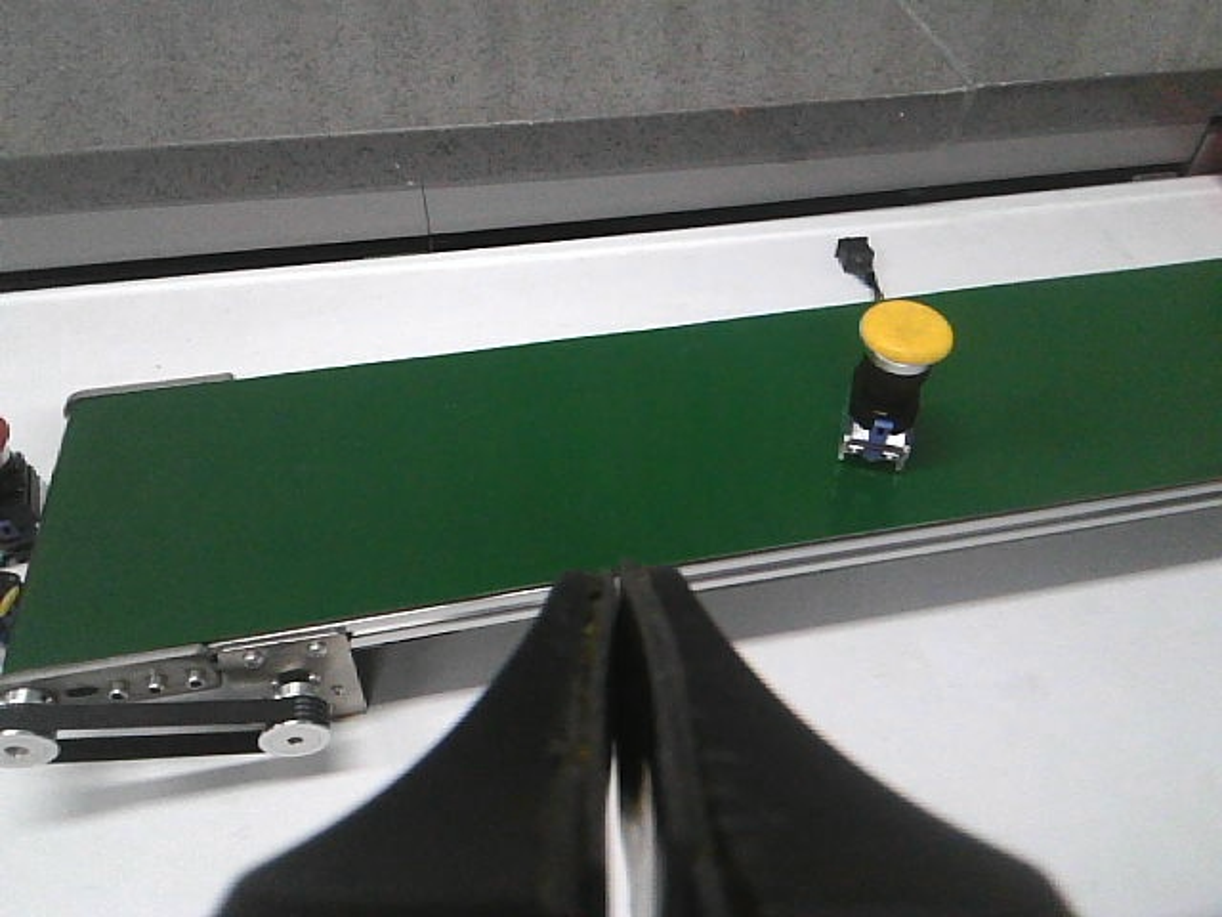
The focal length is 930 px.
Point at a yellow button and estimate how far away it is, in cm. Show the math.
Position in the image: (902, 329)
Edge pixels: (862, 332), (951, 332)
Size in pixels = 951 - 862 = 89 px
Physical size ~ 3.5 cm
Depth = focal length * physical size / size in pixels = 930 * 3.5 / 89 = 36.6 cm
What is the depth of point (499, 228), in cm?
65.7
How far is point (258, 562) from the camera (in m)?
0.392
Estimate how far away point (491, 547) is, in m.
0.400
